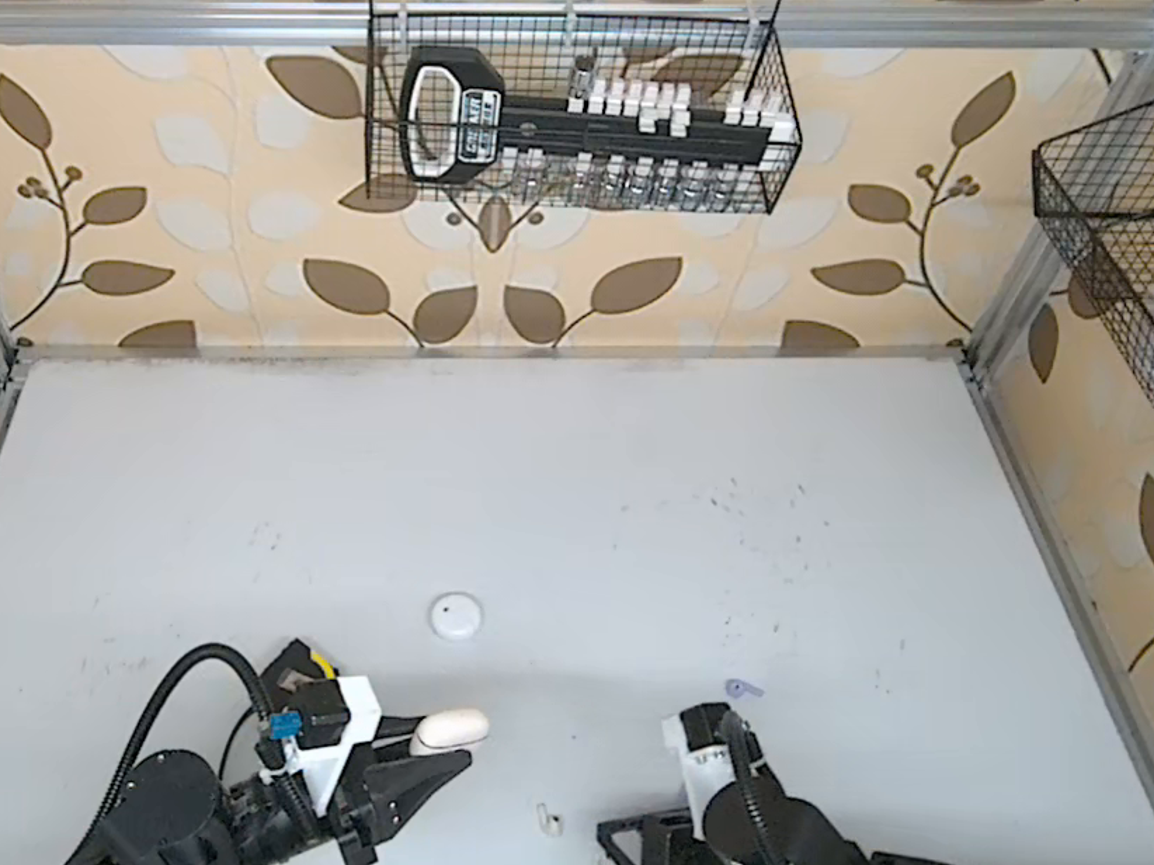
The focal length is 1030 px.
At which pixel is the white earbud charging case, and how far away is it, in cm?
(455, 615), 98.4 cm
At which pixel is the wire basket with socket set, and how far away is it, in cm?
(489, 90), 82.6 cm
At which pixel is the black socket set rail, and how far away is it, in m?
(458, 125), 0.857 m
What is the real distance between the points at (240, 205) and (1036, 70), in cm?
79.5
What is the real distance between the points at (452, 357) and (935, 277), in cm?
56.1
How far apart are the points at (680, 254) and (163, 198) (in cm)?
56.9
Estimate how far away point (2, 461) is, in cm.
113.6
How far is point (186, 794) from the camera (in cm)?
59.0
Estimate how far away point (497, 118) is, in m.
0.845
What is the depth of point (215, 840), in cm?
58.7
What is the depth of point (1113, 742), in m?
0.922
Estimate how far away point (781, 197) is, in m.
0.890
